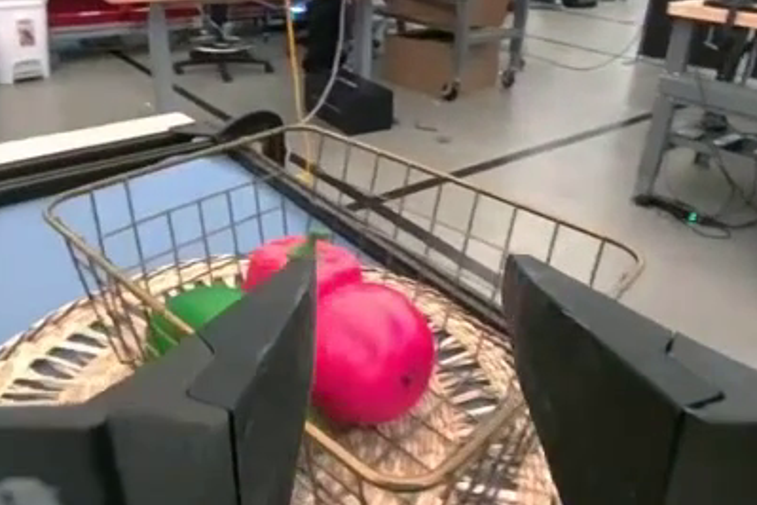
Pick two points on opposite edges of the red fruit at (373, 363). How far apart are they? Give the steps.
True size ≈ 7.7 cm
Edges: (370, 424), (379, 285)
Size in pixels = sqrt((379 - 370)^2 + (424 - 285)^2) = 139 px
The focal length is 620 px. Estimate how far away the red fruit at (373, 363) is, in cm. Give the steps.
Distance from the camera = focal length * true size / size in pixels = 620 * 7.7 / 139 = 34.3 cm
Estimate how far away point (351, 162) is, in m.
2.715
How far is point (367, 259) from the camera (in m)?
0.544
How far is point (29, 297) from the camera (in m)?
0.474
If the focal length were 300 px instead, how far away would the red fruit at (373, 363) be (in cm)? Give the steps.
Distance from the camera = focal length * true size / size in pixels = 300 * 7.7 / 139 = 16.6 cm
